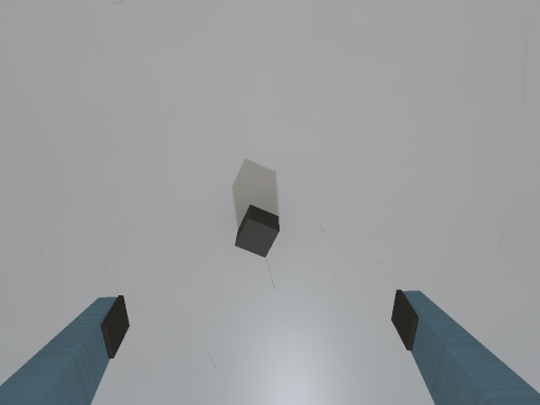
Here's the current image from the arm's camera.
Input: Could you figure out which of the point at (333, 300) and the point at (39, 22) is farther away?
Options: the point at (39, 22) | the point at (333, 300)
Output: the point at (333, 300)
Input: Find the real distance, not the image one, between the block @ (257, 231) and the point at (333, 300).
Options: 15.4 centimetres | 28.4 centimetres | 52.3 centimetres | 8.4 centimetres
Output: 8.4 centimetres
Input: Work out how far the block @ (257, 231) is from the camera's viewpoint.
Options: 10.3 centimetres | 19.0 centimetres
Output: 19.0 centimetres
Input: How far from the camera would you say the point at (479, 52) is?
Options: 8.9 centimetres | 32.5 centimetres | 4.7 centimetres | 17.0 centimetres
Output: 17.0 centimetres
